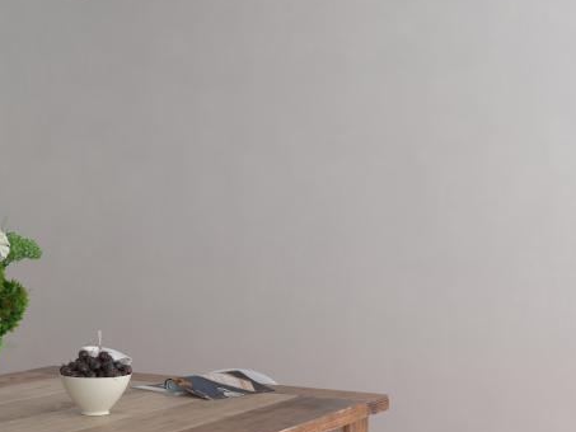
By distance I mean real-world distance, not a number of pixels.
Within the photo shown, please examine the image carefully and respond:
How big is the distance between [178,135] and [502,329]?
138 centimetres

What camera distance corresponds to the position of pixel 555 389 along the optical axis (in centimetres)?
359

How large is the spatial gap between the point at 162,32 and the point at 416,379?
159 cm

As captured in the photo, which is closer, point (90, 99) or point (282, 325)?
point (282, 325)

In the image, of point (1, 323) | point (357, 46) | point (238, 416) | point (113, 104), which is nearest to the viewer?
point (1, 323)

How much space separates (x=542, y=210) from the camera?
361 cm

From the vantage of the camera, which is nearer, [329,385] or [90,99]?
[329,385]

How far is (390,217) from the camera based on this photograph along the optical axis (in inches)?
151

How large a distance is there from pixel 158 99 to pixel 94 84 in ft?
1.02

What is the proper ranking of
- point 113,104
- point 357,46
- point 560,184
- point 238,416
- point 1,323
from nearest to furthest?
point 1,323, point 238,416, point 560,184, point 357,46, point 113,104

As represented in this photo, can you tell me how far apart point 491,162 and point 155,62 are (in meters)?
1.35

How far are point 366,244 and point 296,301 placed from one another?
33 cm

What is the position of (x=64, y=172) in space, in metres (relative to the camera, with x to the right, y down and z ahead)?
(-0.89, -0.17, 4.45)

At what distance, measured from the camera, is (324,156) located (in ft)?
12.9

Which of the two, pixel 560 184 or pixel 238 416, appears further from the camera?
pixel 560 184

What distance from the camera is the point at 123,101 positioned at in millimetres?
4326

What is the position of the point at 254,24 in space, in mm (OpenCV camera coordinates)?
(-119, -696, 4072)

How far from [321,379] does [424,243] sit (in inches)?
23.6

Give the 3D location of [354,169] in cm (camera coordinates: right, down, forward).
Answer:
(22, -16, 389)

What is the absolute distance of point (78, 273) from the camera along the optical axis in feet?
14.5

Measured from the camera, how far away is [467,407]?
12.2ft

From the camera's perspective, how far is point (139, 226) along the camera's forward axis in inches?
169

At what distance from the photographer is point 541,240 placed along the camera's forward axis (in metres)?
3.61
